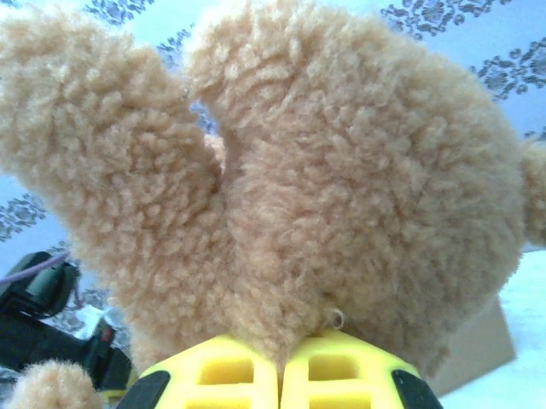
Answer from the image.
Check: the spot at pixel (473, 48) nearer than 40 cm to camera? Write 1 for yes and 0 for no.
0
How far away from the viewer does the spot at pixel (90, 121) sit?
6.6 cm
ok so the spot at pixel (52, 295) and the spot at pixel (143, 203), which one is further away from the camera in this shot
the spot at pixel (52, 295)
Is the gap between the camera and the spot at pixel (98, 331) smaller than 30 cm? Write 1 for yes and 0 for no.
0
I want to know how far the spot at pixel (46, 42) is from the camera.
6.2 cm
Say the depth of the spot at pixel (494, 29).
49.6 cm
